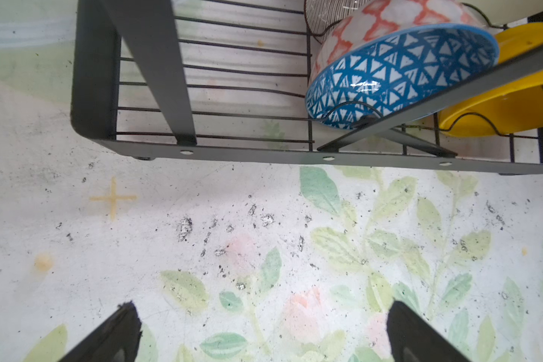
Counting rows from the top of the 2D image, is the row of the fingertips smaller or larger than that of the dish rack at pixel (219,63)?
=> The row number is larger for the fingertips.
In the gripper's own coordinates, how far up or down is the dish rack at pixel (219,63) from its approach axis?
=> You'd move 6.8 centimetres up.
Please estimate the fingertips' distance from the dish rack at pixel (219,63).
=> It measures 19.8 centimetres.
